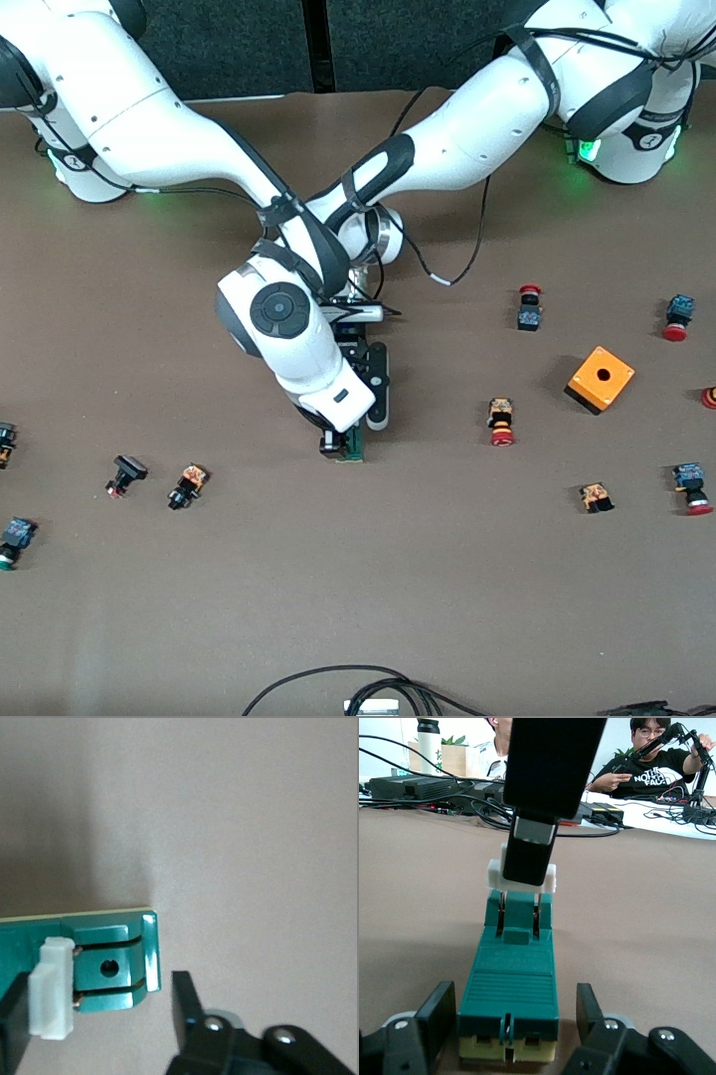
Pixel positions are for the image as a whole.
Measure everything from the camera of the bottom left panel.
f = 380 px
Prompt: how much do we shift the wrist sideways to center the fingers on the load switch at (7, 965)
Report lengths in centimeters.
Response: Left: 5.0 centimeters.

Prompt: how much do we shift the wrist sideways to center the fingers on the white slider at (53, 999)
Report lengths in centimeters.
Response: Left: 1.8 centimeters.

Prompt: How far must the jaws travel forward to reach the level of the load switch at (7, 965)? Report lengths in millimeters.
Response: 28 millimeters.

